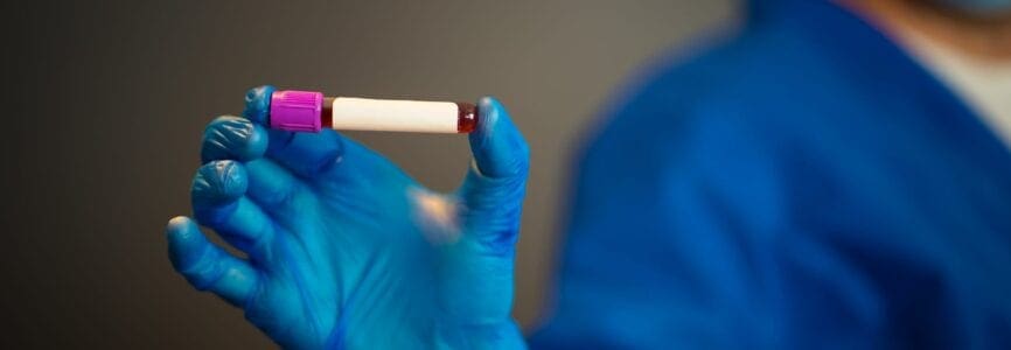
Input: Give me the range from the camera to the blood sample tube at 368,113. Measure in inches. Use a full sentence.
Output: From the lens, the blood sample tube at 368,113 is about 12.7 inches away.
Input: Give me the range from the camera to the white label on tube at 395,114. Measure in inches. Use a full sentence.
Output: From the lens, the white label on tube at 395,114 is about 12.6 inches away.
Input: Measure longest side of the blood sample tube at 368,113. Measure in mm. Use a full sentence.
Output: Lengthwise, the blood sample tube at 368,113 comes in at around 80 millimeters.
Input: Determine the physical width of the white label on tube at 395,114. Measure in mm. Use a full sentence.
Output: Measured across, the white label on tube at 395,114 comes to 12 millimeters.
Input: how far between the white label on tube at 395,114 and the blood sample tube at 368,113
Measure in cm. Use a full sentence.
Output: The straight-line distance between the white label on tube at 395,114 and the blood sample tube at 368,113 is 1.0 centimeters.
